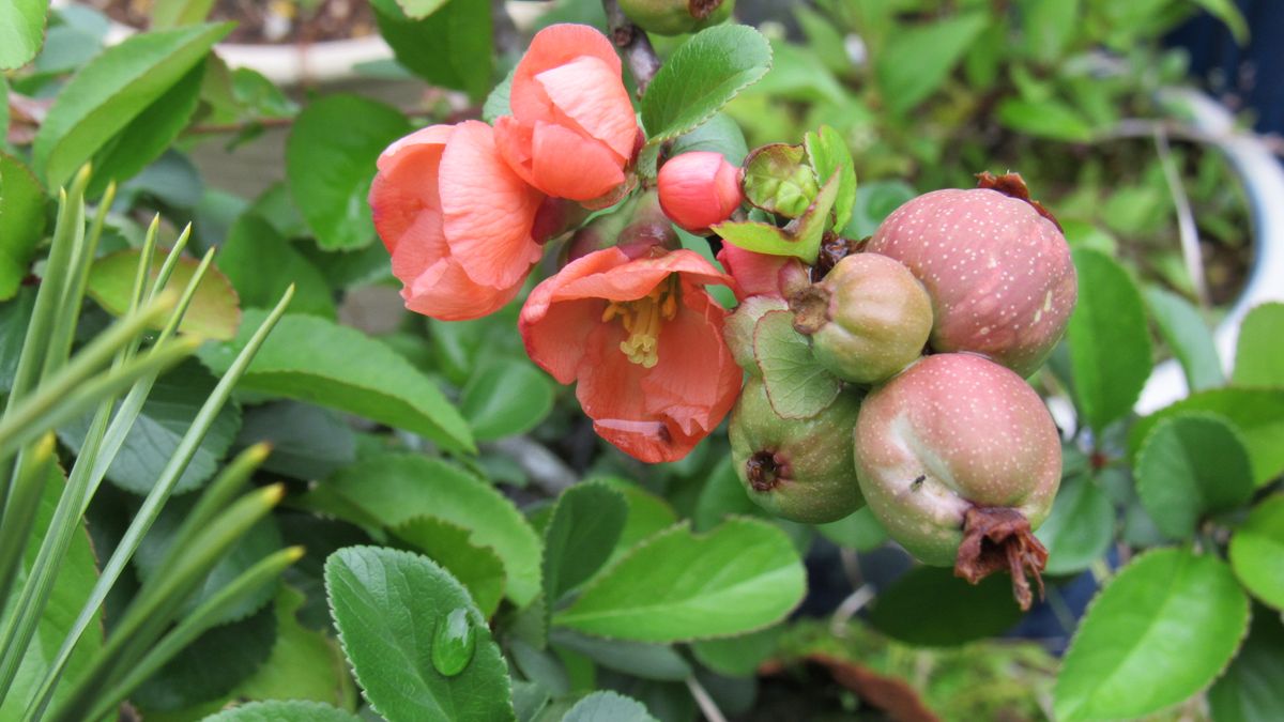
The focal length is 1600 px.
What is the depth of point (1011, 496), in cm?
22.0
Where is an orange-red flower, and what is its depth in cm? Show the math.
Pixel: (637, 346)
Opposite edges: (565, 269), (712, 430)
Size in pixels = sqrt((712 - 565)^2 + (430 - 269)^2) = 218 px
True size: about 3.5 cm
Depth = focal length * true size / size in pixels = 1600 * 3.5 / 218 = 25.7 cm
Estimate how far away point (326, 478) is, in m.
0.333
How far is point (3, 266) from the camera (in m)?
0.290
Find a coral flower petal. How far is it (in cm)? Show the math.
Pixel: (487, 209)
Opposite edges: (462, 122), (507, 287)
Size in pixels = sqrt((507 - 462)^2 + (287 - 122)^2) = 171 px
True size: about 2.6 cm
Depth = focal length * true size / size in pixels = 1600 * 2.6 / 171 = 24.3 cm
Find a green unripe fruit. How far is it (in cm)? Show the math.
Pixel: (796, 458)
Opposite edges: (734, 408), (859, 508)
Size in pixels = sqrt((859 - 734)^2 + (508 - 408)^2) = 160 px
True size: about 2.4 cm
Depth = focal length * true size / size in pixels = 1600 * 2.4 / 160 = 24.0 cm
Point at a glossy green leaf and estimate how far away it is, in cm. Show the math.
Pixel: (342, 375)
Opposite edges: (207, 344), (471, 434)
Size in pixels = sqrt((471 - 207)^2 + (434 - 344)^2) = 279 px
True size: about 5.3 cm
Depth = focal length * true size / size in pixels = 1600 * 5.3 / 279 = 30.4 cm
